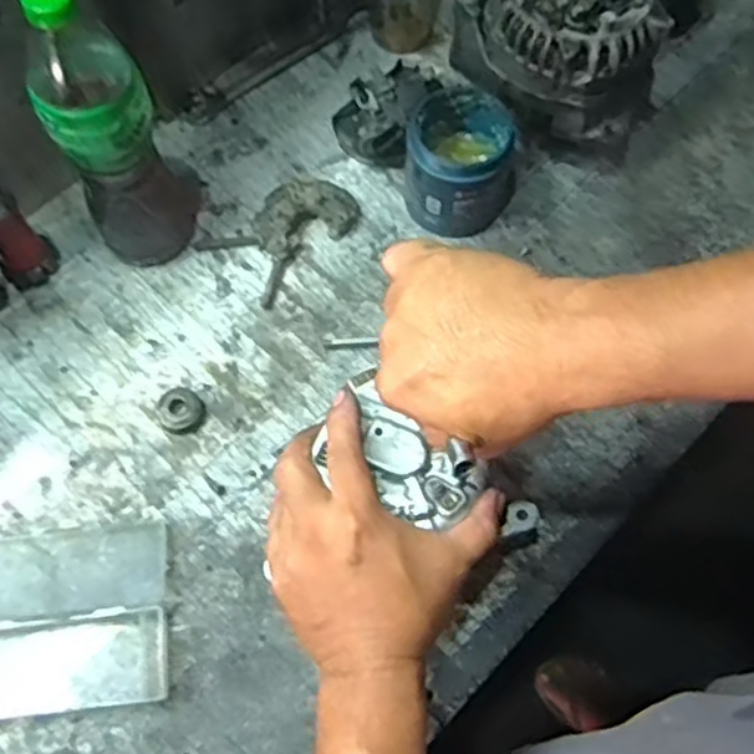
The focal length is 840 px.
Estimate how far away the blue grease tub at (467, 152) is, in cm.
76.0
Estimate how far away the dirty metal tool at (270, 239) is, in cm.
77.3
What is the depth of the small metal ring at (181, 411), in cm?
70.5
